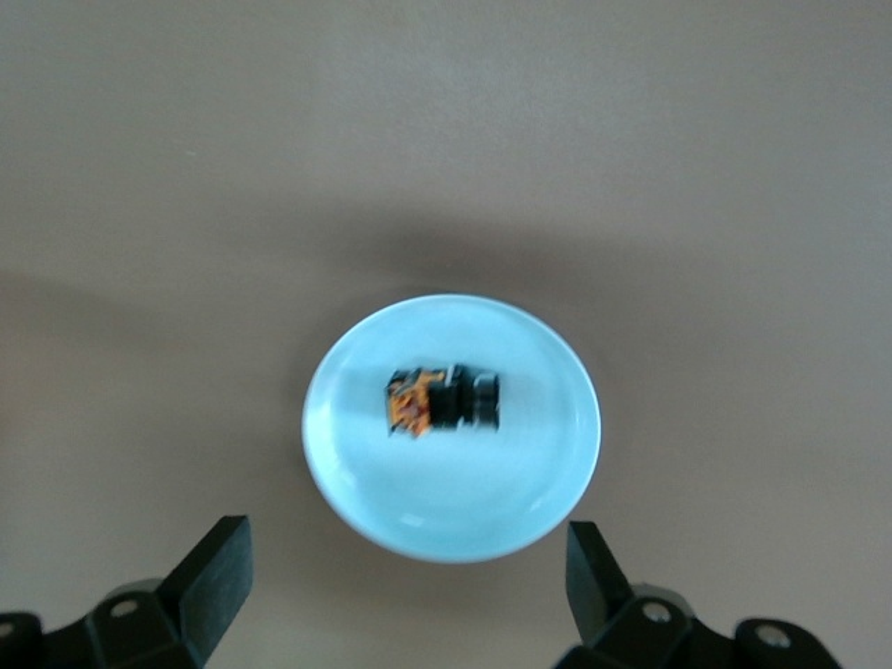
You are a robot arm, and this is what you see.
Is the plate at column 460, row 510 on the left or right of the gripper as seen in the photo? right
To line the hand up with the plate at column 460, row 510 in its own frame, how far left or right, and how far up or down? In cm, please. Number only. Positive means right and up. [2.0, -8.1]
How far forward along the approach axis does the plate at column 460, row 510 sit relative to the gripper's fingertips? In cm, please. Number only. 19.2
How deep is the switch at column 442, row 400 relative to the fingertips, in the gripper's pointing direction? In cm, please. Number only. 15.3
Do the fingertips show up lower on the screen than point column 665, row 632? no
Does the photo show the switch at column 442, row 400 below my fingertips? no
